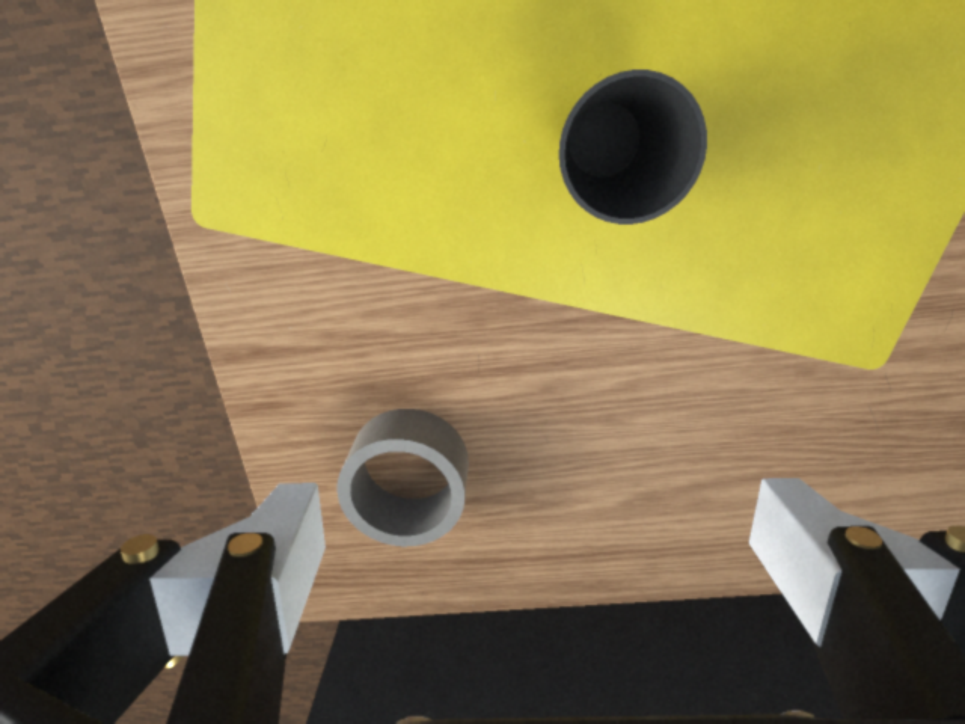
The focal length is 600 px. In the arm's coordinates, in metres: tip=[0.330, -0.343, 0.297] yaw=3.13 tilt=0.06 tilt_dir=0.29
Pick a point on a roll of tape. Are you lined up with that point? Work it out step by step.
Roll of tape: pixel (391, 509)
Spot straight below the gripper: (516, 214)
Error right in the image ≈ -0.097 m
Error up in the image ≈ -0.233 m
Image right, in the arm's axes = (cos(yaw), sin(yaw)) = (cos(3.13), sin(3.13)) = (-1.000, 0.012)
Image up, in the arm's axes = (-sin(yaw), cos(yaw)) = (-0.012, -1.000)
Move = error right × image right + error up × image up = -0.097 × (-1.000, 0.012) + (-0.233) × (-0.012, -1.000) = (0.100, 0.232) m
Target = tip + move = (0.330, -0.343) + (0.100, 0.232) = (0.430, -0.111) m
Distance to move = √(0.100² + 0.232²) = 0.253 m
Lined up (within 0.02 m)? 0.253 ≥ 0.02, so no
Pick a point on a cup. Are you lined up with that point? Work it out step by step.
Cup: pixel (632, 147)
Spot straight below the gripper: (516, 214)
Error right in the image ≈ 0.073 m
Error up in the image ≈ 0.044 m
Image right, in the arm's axes = (cos(yaw), sin(yaw)) = (cos(3.13), sin(3.13)) = (-1.000, 0.012)
Image up, in the arm's axes = (-sin(yaw), cos(yaw)) = (-0.012, -1.000)
Move = error right × image right + error up × image up = 0.073 × (-1.000, 0.012) + 0.044 × (-0.012, -1.000) = (-0.074, -0.043) m
Target = tip + move = (0.330, -0.343) + (-0.074, -0.043) = (0.256, -0.386) m
Distance to move = √((-0.074)² + (-0.043)²) = 0.086 m
Lined up (within 0.02 m)? 0.086 ≥ 0.02, so no
